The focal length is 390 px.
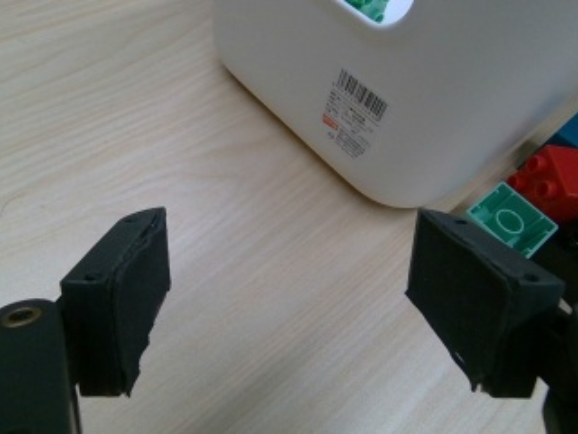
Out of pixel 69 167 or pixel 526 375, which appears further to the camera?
pixel 69 167

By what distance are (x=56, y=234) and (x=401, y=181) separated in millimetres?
155

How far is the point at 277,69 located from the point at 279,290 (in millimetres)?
105

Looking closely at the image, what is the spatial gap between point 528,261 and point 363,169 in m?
0.108

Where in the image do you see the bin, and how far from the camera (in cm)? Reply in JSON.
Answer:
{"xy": [434, 109], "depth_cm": 14.4}

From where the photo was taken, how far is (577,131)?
21.6 cm

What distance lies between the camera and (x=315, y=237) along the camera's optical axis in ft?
0.624

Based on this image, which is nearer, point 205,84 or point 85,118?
point 85,118

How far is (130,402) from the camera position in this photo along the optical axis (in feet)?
0.457

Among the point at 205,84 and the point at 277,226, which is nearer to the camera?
the point at 277,226

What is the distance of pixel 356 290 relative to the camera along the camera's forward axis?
7.06 inches

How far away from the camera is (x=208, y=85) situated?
0.233 meters

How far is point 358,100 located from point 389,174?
36 mm

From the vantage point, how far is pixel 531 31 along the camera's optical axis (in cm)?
11.7

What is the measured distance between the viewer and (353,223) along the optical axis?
0.650 feet

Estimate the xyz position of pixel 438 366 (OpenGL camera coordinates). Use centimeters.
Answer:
(6.2, -6.2, -16.8)

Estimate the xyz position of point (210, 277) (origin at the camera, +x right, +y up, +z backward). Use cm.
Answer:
(-3.5, -2.7, -17.0)

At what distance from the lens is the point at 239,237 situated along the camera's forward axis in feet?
0.600
